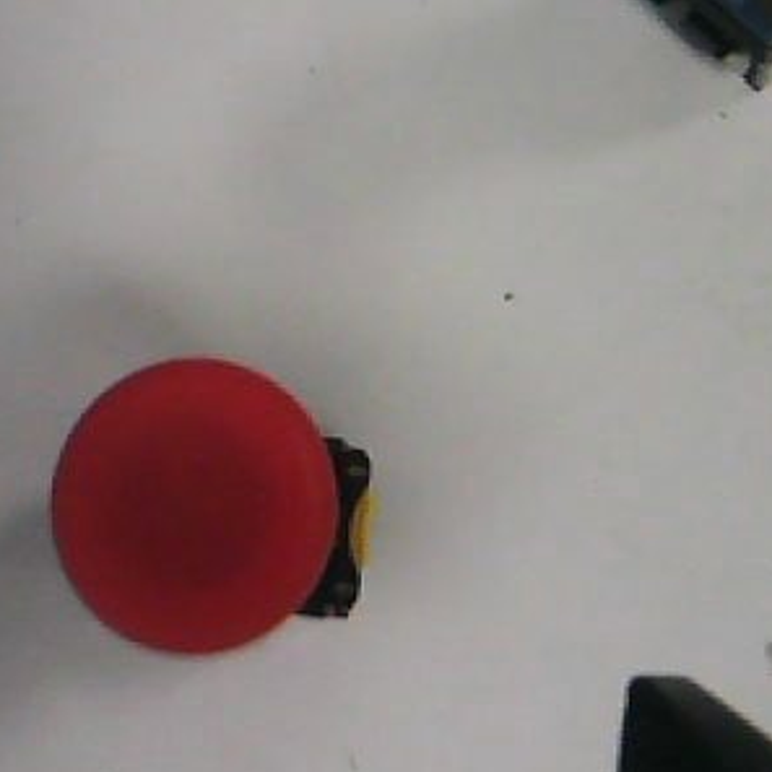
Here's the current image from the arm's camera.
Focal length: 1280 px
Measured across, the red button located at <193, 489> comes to 4.0 centimeters.
